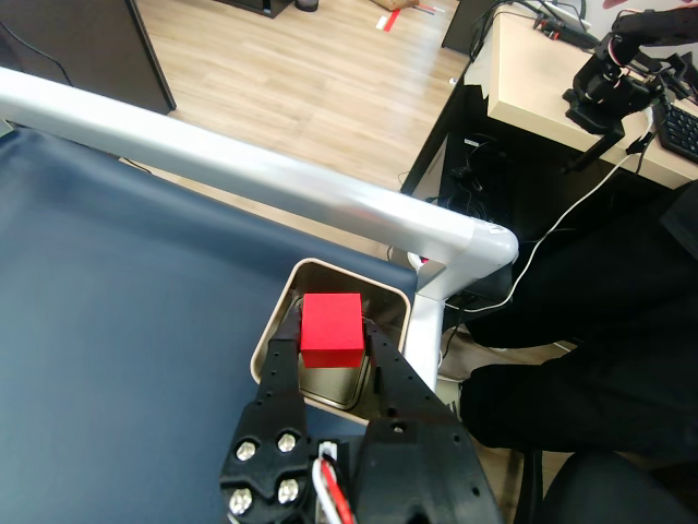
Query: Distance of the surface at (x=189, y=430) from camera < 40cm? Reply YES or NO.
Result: YES
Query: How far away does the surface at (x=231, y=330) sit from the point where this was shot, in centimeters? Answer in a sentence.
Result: The estimated depth of the surface at (x=231, y=330) from the camera is 25.4cm.
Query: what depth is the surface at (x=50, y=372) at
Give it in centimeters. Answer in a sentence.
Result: The depth of the surface at (x=50, y=372) is 22.2cm.
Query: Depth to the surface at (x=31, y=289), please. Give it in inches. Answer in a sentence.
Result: The surface at (x=31, y=289) sits 9.6in from the camera.
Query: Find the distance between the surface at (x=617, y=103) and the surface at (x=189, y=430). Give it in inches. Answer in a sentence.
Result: As the crow flies, the surface at (x=617, y=103) to the surface at (x=189, y=430) is 25.3in.
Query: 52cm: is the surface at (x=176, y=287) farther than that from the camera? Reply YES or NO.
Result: NO
